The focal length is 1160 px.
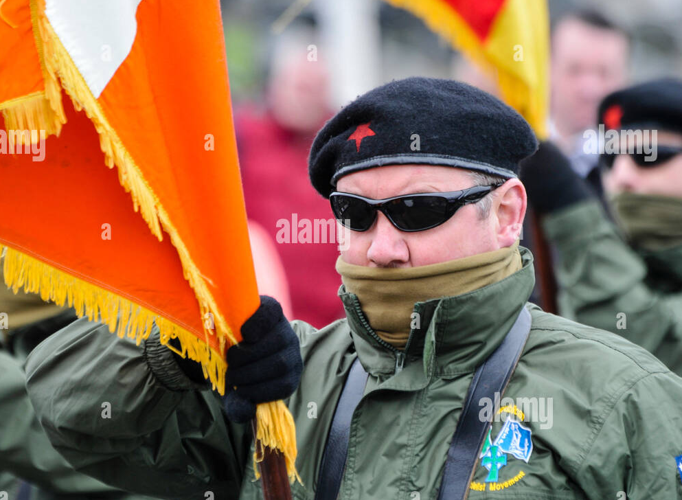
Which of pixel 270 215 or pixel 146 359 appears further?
pixel 270 215

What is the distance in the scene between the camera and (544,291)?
15.0 ft

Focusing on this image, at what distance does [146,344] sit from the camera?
2.66m

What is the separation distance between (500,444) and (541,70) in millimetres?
2339

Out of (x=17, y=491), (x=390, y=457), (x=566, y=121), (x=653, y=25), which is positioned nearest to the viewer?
(x=390, y=457)

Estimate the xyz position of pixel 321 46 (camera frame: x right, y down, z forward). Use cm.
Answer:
(-12, -130, 740)

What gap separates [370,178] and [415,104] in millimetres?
196

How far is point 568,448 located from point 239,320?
73 centimetres

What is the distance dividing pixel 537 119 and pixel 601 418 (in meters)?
2.09

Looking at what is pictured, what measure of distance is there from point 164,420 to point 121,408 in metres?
0.12

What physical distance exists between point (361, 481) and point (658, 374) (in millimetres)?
672

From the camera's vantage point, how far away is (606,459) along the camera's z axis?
234 cm

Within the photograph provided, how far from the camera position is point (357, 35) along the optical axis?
6387 millimetres

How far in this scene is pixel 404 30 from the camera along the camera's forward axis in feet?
49.2

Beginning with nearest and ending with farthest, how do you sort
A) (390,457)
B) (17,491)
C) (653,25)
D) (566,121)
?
1. (390,457)
2. (17,491)
3. (566,121)
4. (653,25)

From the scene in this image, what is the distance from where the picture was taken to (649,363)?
250 centimetres

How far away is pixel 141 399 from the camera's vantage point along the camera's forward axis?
8.62 ft

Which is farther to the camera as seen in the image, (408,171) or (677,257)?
(677,257)

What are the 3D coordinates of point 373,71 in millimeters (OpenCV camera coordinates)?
(232, -1282, 8345)

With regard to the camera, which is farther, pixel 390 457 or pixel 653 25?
pixel 653 25

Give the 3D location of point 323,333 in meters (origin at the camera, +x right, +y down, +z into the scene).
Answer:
(-0.04, 0.21, 2.92)

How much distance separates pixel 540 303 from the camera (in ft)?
15.1

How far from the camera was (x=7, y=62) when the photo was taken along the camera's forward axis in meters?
2.23
